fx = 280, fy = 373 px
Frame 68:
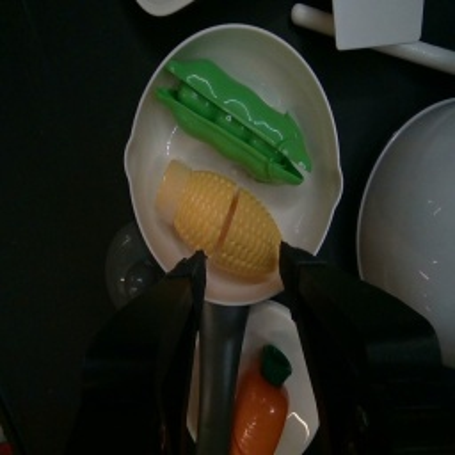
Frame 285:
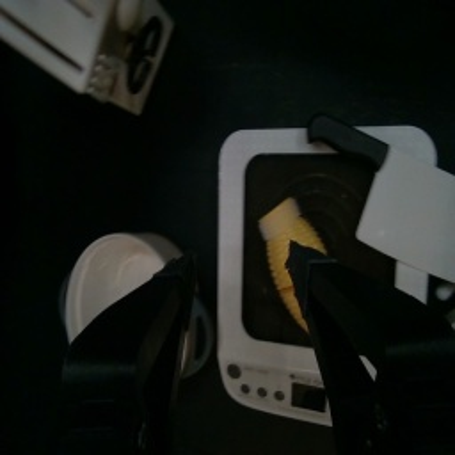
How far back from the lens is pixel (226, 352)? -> around 0.235 m
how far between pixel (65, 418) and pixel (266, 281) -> around 0.167 m
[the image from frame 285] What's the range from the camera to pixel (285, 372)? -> around 0.223 m
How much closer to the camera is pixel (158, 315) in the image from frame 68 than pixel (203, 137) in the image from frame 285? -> 0.166 m
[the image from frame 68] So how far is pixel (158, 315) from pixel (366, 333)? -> around 0.059 m
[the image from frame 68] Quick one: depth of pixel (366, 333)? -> around 0.073 m
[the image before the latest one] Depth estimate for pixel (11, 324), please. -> around 0.233 m
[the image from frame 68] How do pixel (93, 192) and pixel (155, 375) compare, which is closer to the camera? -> pixel (155, 375)
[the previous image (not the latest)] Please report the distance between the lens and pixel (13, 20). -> around 0.207 m
